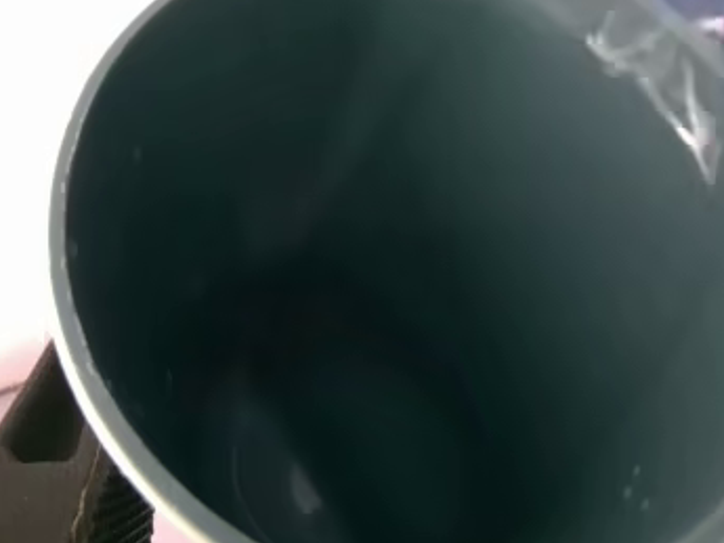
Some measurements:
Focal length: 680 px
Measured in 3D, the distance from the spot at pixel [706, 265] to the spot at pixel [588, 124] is 1 in.
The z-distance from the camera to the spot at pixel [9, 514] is 3 in.
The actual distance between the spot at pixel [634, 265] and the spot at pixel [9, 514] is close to 3 in.
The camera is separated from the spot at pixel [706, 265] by 3 in.
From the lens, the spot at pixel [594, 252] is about 4 in away.
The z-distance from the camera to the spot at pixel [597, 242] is 4 in.
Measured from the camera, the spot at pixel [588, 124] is 4 in away.
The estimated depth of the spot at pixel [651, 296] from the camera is 4 in.
